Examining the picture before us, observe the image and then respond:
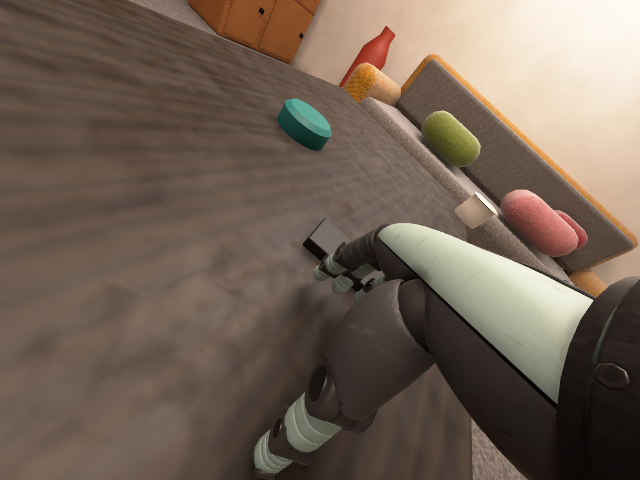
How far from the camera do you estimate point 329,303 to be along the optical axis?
21.6cm

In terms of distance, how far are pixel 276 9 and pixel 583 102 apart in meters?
2.668

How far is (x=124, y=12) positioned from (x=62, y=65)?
0.649ft

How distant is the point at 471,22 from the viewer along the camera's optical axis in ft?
6.648

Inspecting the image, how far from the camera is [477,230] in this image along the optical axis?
1574mm

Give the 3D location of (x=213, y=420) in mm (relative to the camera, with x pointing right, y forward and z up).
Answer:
(-54, 122, -91)

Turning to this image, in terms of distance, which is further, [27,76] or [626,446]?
[27,76]

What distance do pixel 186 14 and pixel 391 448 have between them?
282.3 cm

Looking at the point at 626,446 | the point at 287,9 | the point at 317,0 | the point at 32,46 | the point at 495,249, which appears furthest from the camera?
the point at 317,0

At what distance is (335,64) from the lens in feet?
8.677

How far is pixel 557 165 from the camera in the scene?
1.888 m

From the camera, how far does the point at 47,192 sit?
14.1 centimetres

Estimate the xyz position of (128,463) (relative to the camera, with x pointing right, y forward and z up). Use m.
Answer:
(-0.078, 0.098, -0.091)

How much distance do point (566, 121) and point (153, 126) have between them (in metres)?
2.900

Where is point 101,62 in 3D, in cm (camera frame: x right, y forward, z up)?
(-21.4, 23.5, 17.4)

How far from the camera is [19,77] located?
175mm

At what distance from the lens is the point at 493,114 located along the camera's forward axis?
1893 millimetres

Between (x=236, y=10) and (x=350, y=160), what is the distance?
2357 mm

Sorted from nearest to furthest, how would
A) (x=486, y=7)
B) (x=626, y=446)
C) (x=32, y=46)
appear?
(x=626, y=446) < (x=32, y=46) < (x=486, y=7)

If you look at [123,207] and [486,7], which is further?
[486,7]

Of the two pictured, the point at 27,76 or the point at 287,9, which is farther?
the point at 287,9

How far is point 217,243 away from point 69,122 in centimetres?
13.7

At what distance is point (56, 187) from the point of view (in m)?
0.145
